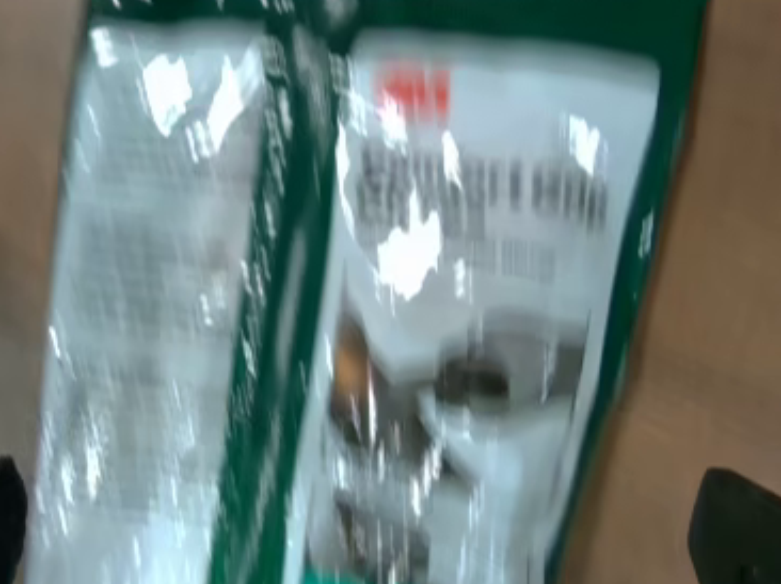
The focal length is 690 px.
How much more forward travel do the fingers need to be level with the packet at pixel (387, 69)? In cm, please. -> 7.3
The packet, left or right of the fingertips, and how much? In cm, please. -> 0.6 right
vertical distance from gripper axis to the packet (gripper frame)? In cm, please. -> 4.5 up
